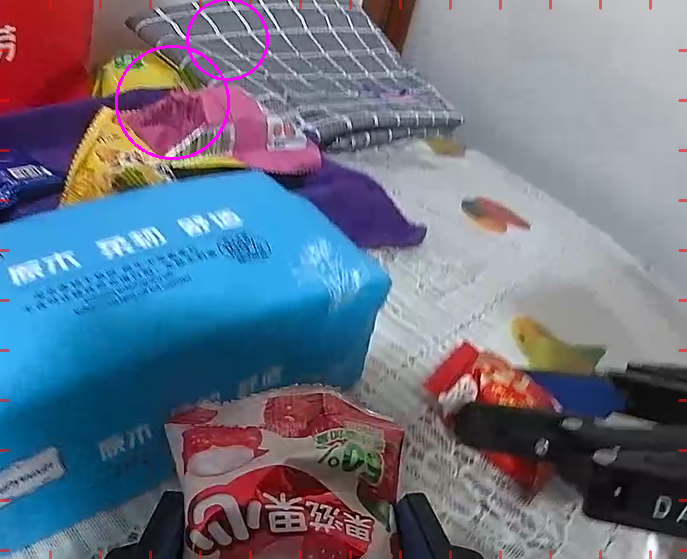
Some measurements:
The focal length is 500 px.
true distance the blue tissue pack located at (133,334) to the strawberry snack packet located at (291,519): 0.06 meters
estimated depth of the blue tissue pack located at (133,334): 0.11 meters
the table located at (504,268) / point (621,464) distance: 0.22 meters
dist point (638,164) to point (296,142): 0.48 meters
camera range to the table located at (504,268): 0.32 meters
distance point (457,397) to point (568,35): 0.58 meters
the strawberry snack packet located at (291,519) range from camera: 0.09 meters
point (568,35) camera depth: 0.55 meters
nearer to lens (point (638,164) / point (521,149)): point (638,164)
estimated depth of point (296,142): 0.29 meters
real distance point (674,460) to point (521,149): 0.60 meters
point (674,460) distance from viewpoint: 0.11 meters
